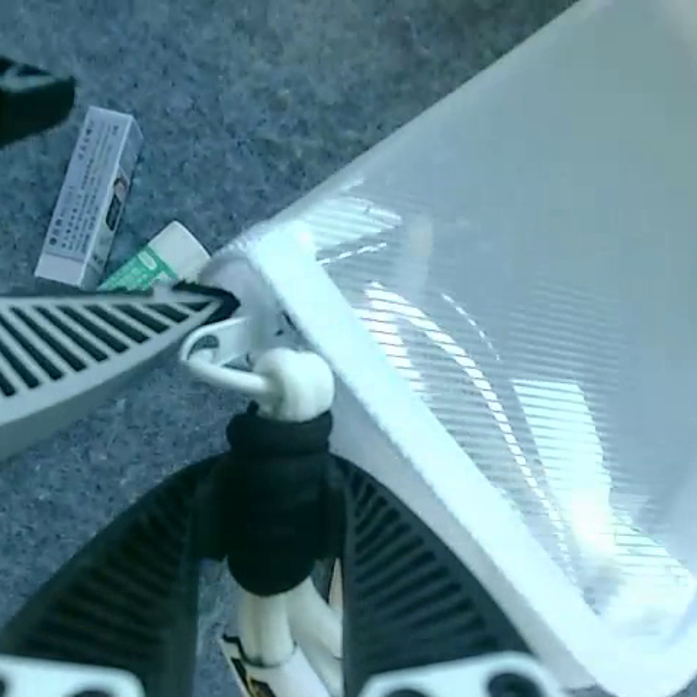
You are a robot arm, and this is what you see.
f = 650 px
Q1. Find the distance between the eraser and the camera. I need it in millimeters. A rough figure will do. Tell me briefly.
A1. It's 215 millimeters away.

Q2. The eraser — real length, in millimeters? A rough figure will do. Tell me briefly.
A2. It measures roughly 61 millimeters.

